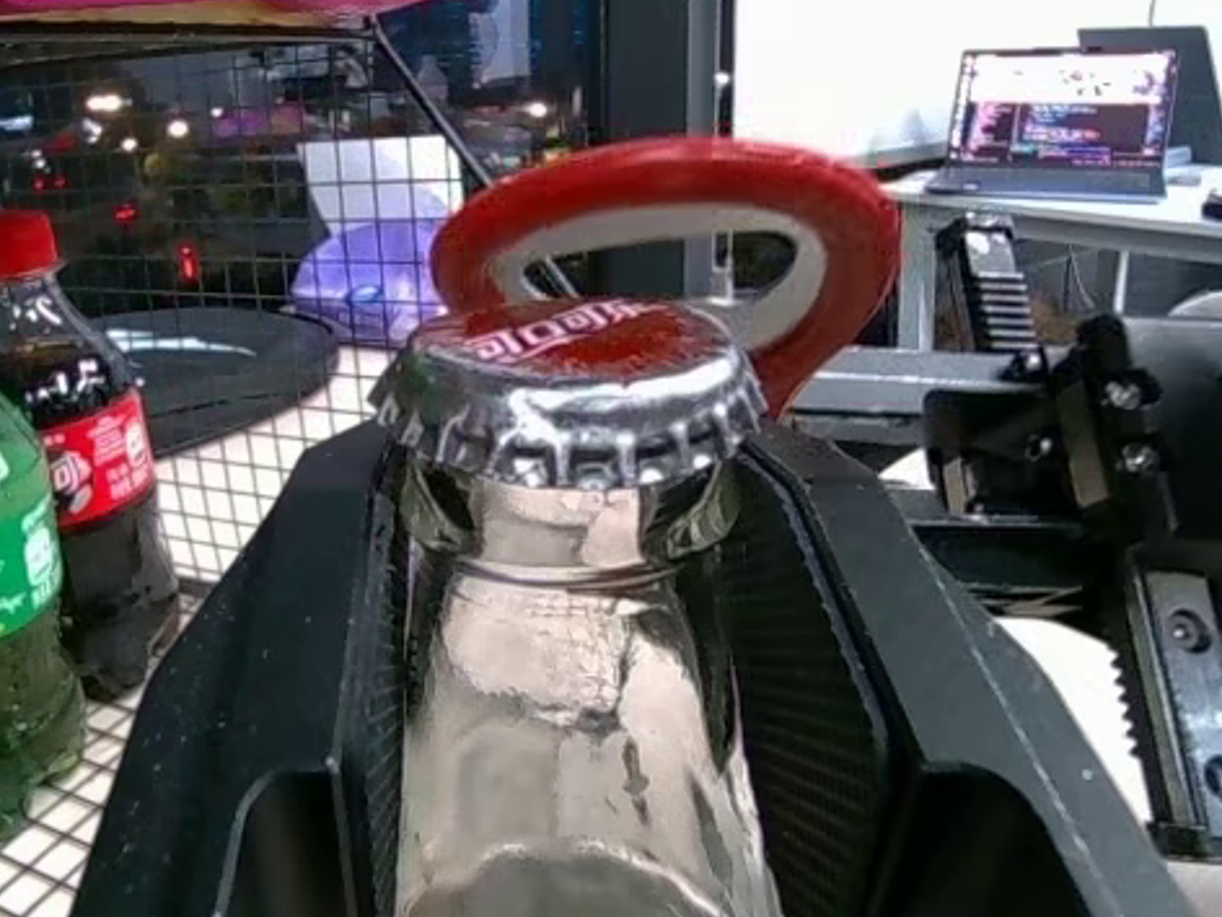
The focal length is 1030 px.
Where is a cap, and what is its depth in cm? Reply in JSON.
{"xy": [604, 389], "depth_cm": 6.9}
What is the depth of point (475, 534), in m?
0.07
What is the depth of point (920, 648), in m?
0.06
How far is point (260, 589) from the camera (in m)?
0.07
